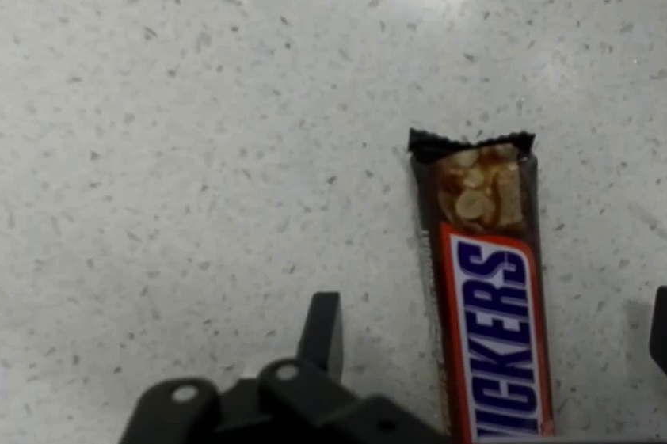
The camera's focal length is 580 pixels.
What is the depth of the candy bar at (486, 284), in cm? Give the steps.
True span ≈ 3.1 cm
Endpoints: (426, 289), (541, 280)
Span in the image = √((541 − 426)² + (289 − 280)²) = 115 px
Distance from the camera = focal length × true span ÷ span in the image = 580 × 3.1 ÷ 115 = 15.6 cm
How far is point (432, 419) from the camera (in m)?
0.18
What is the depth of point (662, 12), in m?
0.16
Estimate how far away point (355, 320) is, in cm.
17.5
